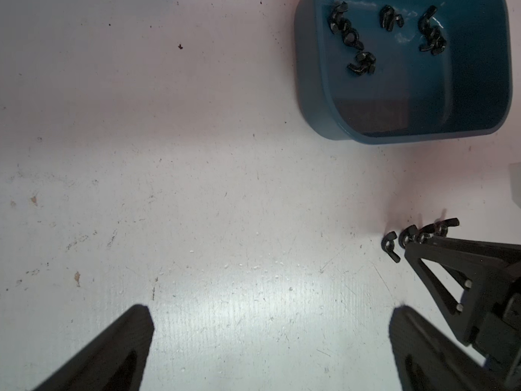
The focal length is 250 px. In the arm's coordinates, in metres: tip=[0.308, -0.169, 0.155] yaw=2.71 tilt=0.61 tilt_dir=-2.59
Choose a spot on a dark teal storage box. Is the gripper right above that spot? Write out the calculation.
Dark teal storage box: at (428, 97)
Where the gripper would land: (212, 241)
Error right in the image ≈ 0.269 m
Error up in the image ≈ 0.152 m
Image right, in the arm's axes = (cos(yaw), sin(yaw)) = (cos(2.71), sin(2.71)) = (-0.908, 0.418)
Image up, in the arm's axes = (-sin(yaw), cos(yaw)) = (-0.418, -0.908)
Move = error right * image right + error up * image up = 0.269 * (-0.908, 0.418) + 0.152 * (-0.418, -0.908) = (-0.308, -0.026) m
Target = tip + move = (0.308, -0.169) + (-0.308, -0.026) = (0.000, -0.195) m
Length of the move = sqrt((-0.308)^2 + (-0.026)^2) = 0.309 m
Lined up (within 0.02 m)? 0.309 >= 0.02, so no
